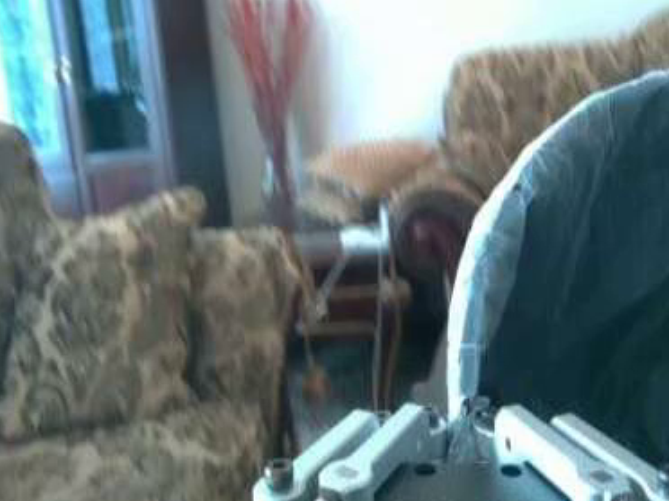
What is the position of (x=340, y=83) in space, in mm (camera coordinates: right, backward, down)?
(34, -2744, -593)

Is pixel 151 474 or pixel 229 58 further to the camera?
pixel 229 58

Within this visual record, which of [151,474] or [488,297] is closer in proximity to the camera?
[488,297]

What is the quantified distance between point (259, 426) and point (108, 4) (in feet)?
6.178

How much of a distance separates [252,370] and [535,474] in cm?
123.9

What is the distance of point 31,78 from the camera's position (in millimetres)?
2794

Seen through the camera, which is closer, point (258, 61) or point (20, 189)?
point (20, 189)

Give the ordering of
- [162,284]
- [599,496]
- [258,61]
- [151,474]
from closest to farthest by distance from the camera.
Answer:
[599,496] → [151,474] → [162,284] → [258,61]

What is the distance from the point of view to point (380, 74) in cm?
267.5

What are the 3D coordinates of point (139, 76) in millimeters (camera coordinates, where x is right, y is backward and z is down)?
(-819, -2614, -564)

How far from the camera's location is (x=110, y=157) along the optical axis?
106.50 inches

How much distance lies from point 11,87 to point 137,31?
712mm

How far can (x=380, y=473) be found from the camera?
0.467 ft

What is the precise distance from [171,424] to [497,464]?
116.9 cm

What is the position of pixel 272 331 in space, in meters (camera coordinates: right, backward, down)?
(-0.134, -1.358, 0.133)

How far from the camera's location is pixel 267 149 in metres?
2.682

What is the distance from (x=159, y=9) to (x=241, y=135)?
597mm

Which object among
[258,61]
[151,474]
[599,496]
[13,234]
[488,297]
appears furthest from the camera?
[258,61]

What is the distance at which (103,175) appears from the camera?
8.951 feet

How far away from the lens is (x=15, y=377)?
1.369 meters

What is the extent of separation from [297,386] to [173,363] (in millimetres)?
438

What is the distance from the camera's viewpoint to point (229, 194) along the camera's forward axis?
9.878 ft

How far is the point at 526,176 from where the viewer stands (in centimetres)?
19.8
